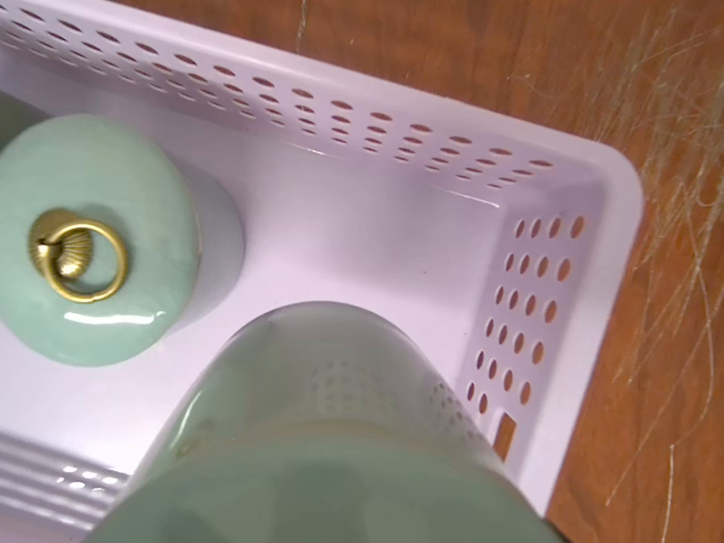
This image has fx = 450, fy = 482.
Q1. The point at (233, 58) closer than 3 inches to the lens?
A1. No.

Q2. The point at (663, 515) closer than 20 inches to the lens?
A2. Yes.

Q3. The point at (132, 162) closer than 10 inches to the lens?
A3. Yes.

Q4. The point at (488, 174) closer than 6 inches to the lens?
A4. No.

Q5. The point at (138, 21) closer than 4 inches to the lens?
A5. No.

